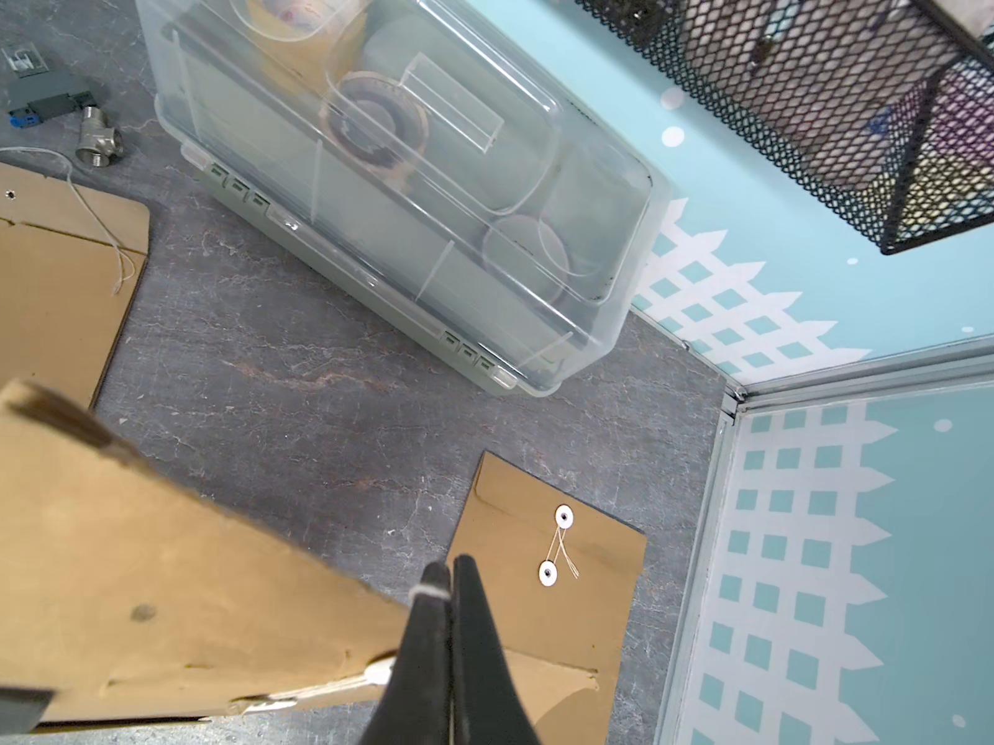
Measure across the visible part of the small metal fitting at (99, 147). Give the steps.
Real size ≈ 5.4 cm
Edge pixels: (97, 167), (105, 114)
Apparent size = √((105 − 97)² + (167 − 114)²) = 54 px
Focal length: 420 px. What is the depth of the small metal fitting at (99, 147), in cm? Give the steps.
Distance = focal length × real size / apparent size = 420 × 5.4 / 54 = 42.0 cm
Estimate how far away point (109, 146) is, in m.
0.422
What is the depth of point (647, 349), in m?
0.612
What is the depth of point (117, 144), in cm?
42.9
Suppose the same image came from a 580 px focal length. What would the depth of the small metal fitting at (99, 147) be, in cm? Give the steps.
Distance = focal length × real size / apparent size = 580 × 5.4 / 54 = 58.0 cm
